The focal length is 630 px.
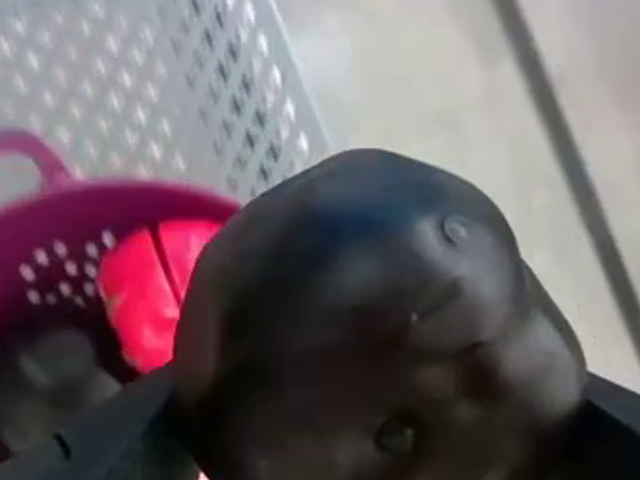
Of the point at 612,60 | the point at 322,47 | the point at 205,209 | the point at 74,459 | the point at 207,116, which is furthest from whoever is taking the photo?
the point at 612,60

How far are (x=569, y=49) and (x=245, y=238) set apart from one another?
1.851 metres

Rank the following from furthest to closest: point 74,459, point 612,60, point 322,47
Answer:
point 612,60 → point 322,47 → point 74,459

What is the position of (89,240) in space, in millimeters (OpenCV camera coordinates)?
(-69, 0, 188)

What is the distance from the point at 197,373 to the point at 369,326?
27 mm

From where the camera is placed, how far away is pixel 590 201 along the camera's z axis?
5.409ft

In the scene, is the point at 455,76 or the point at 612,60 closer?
the point at 455,76

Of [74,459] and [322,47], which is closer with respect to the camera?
[74,459]

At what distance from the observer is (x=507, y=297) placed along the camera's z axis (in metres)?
0.075

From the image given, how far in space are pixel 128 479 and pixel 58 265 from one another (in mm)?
130

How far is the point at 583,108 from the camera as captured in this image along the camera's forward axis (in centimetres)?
170.4

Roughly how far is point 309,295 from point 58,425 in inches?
5.08

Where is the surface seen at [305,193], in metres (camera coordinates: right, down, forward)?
(-0.002, -0.006, 0.086)

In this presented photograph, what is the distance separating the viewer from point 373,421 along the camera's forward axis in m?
0.076

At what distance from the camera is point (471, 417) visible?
74mm

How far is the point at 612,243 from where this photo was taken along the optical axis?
64.95 inches

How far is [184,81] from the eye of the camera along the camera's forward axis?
0.942 ft

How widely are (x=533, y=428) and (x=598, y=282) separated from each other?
5.509 feet

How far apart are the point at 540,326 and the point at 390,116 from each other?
142.2 cm

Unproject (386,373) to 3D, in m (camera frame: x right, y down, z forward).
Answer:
(0.008, 0.016, 0.074)

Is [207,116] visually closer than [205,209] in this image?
No

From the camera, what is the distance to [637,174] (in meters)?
1.733

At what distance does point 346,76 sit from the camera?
1437 mm
